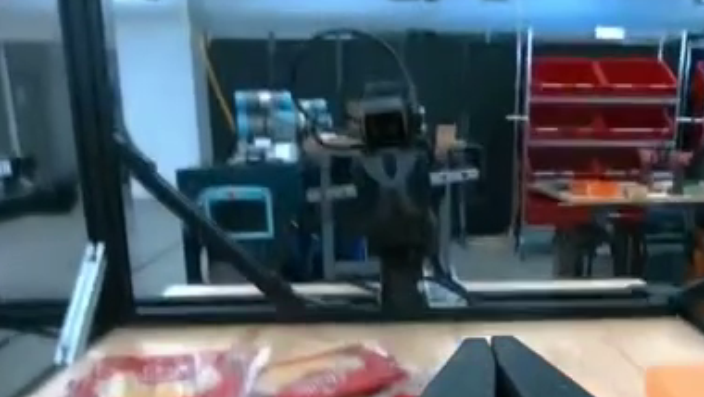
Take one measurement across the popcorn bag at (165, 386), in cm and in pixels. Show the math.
Actual size ~ 16.6 cm
Opposite edges: (63, 395), (250, 379)
Size in pixels = sqrt((250 - 63)**2 + (395 - 379)**2) = 188 px
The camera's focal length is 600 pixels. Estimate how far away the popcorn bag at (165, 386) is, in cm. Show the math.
Depth = focal length * actual size / size in pixels = 600 * 16.6 / 188 = 53.0 cm
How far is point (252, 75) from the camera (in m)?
4.401
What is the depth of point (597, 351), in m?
0.670
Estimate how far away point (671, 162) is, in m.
3.449
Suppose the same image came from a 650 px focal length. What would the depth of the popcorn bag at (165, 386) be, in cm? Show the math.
Depth = focal length * actual size / size in pixels = 650 * 16.6 / 188 = 57.4 cm
